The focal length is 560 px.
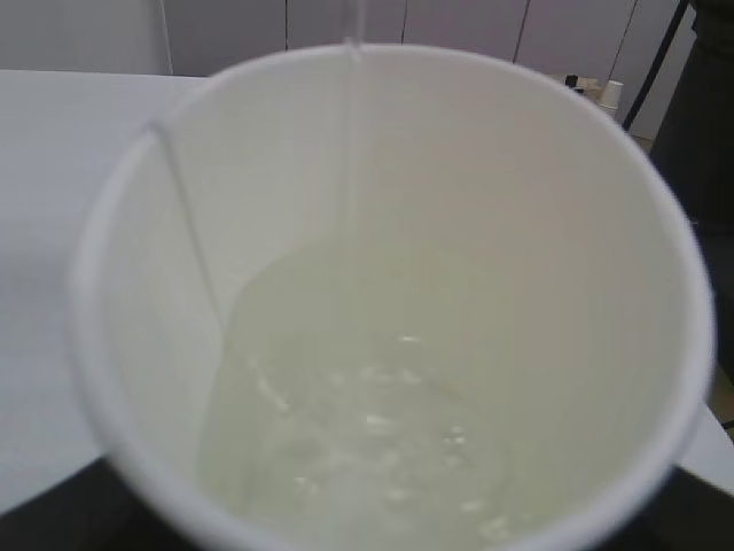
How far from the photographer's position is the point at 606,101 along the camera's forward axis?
224.2cm

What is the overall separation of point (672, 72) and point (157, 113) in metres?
2.13

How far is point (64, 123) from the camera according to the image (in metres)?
0.42

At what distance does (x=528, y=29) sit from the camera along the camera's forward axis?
1938mm

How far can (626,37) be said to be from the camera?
6.847 ft

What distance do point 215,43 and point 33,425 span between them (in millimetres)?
1705

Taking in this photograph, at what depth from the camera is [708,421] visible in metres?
0.25

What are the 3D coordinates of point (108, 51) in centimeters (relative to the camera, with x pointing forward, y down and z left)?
(140.3, -50.7, 63.8)

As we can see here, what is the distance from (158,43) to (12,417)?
165.2 cm

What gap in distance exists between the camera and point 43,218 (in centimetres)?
32.6

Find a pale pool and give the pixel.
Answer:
(356, 448)

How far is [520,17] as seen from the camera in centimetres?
189.2

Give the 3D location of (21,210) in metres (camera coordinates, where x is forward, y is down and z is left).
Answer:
(0.330, -0.027, 0.200)

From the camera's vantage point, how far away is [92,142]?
1.320 ft

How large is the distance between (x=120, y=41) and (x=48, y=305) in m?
1.39
